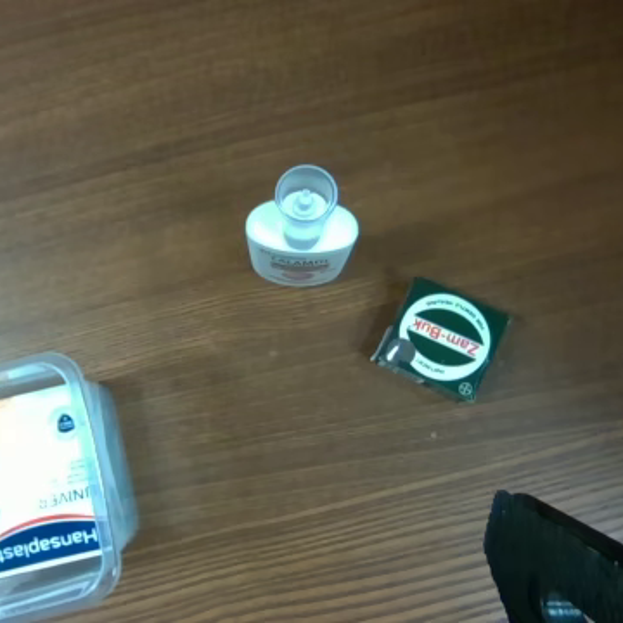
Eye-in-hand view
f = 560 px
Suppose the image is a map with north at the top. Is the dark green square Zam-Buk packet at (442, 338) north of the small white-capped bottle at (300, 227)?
no
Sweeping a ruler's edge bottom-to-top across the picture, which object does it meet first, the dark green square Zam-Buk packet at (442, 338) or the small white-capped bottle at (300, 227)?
the dark green square Zam-Buk packet
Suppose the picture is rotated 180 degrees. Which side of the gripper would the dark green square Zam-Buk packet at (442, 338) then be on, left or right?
left
